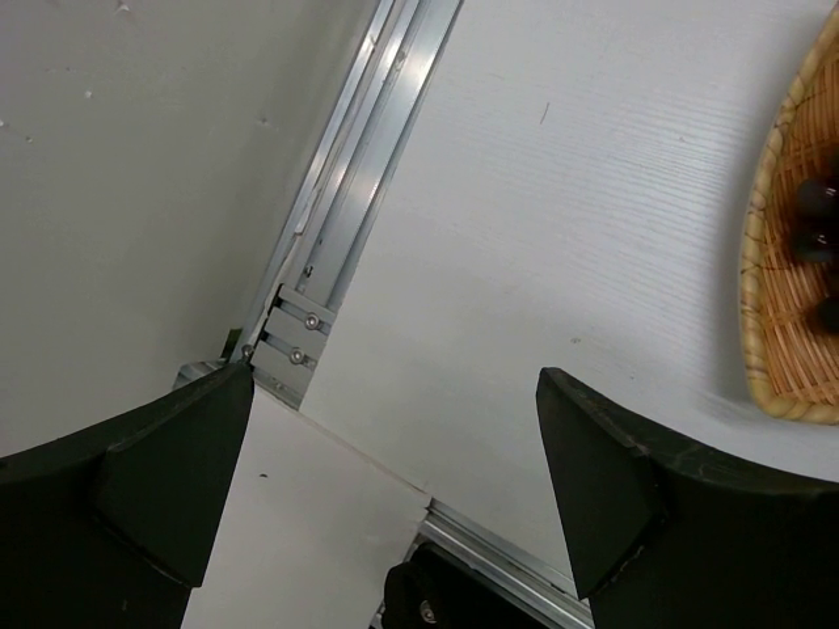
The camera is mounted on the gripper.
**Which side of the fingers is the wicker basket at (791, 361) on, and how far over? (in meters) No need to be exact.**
right: 0.19 meters

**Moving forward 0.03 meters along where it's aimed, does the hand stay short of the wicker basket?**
yep

